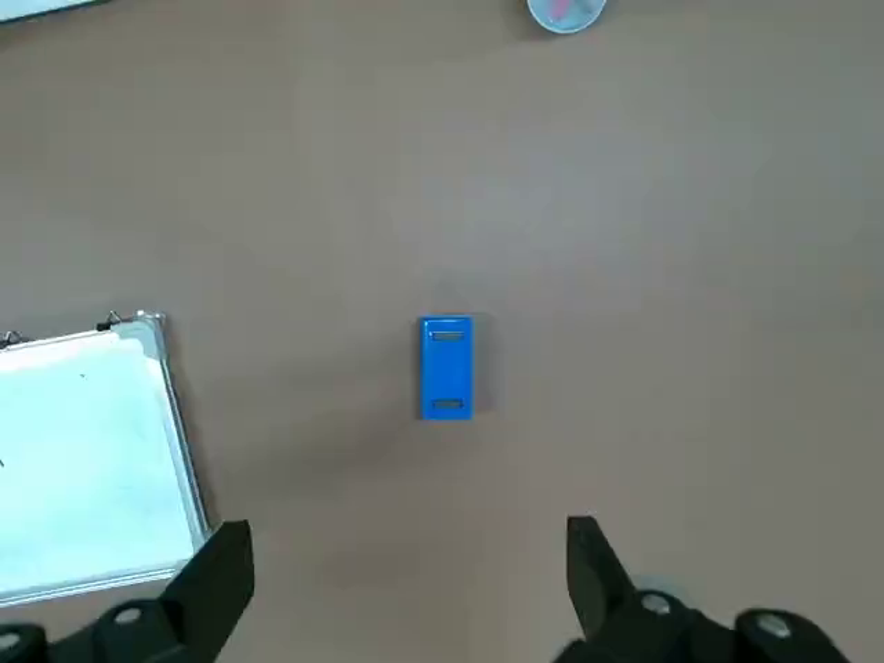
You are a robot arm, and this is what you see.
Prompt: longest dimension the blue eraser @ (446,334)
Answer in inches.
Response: Around 4.2in, longest side.

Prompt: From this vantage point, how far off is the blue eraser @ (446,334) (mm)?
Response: Roughly 552mm.

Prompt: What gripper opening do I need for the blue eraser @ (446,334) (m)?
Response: Approximately 0.052m.

